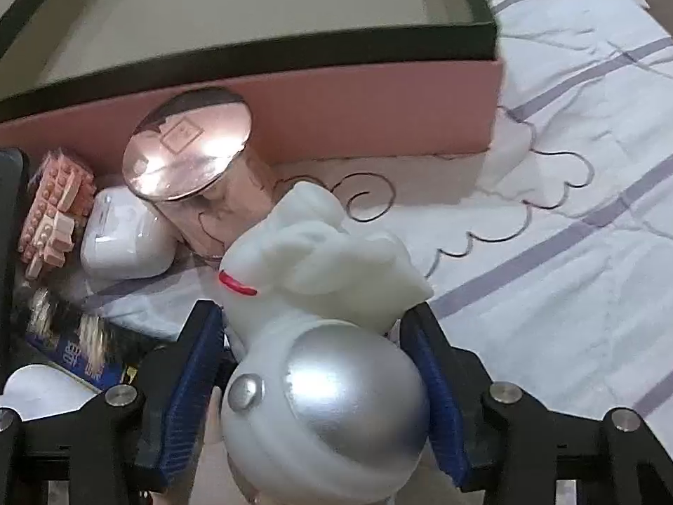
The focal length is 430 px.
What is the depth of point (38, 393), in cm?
10.8
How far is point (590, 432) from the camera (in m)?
0.063
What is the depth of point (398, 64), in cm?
12.9
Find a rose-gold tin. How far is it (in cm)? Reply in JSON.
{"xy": [190, 161], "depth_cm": 12.6}
